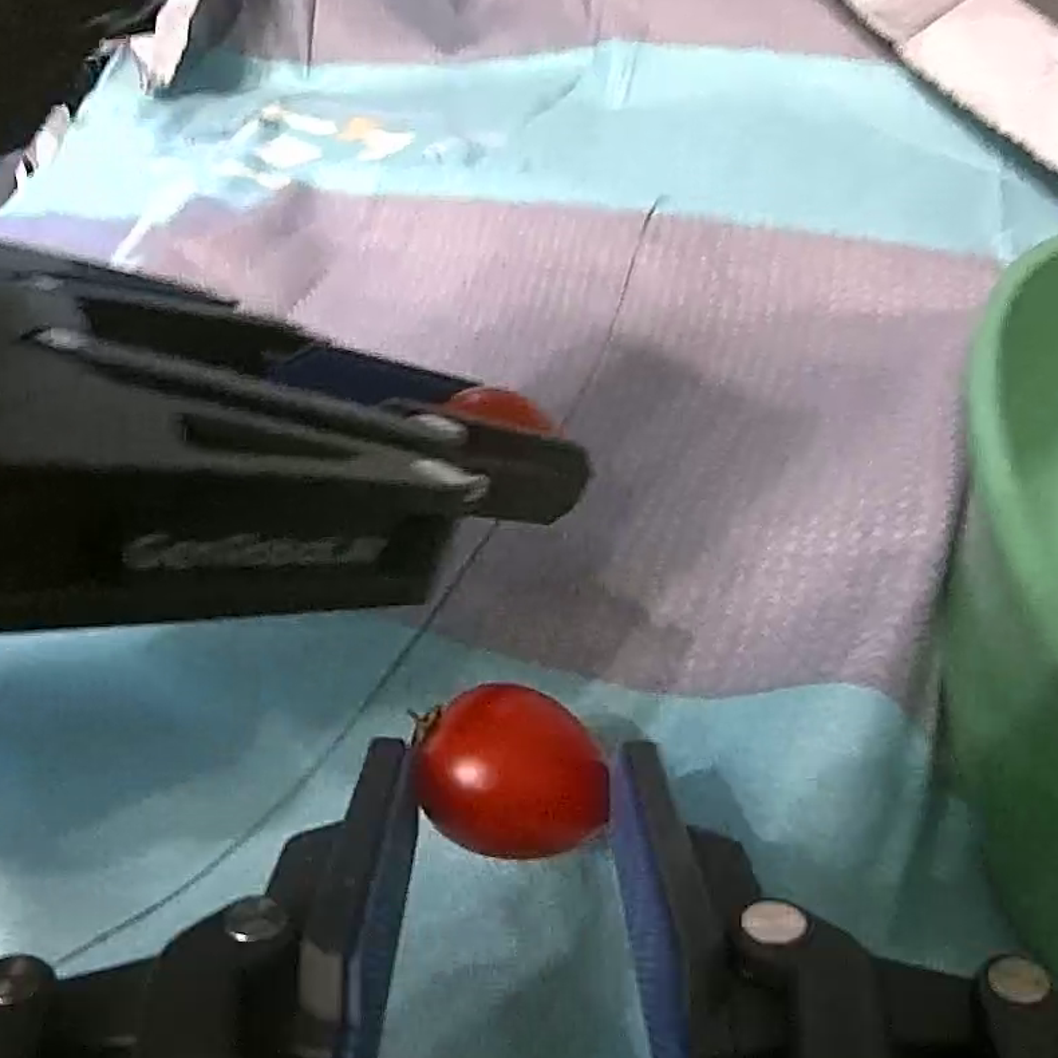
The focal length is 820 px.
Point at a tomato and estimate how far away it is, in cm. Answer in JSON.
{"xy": [513, 781], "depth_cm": 11.5}
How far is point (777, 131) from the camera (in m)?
0.359
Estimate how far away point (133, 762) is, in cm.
17.5
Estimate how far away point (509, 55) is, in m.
0.464
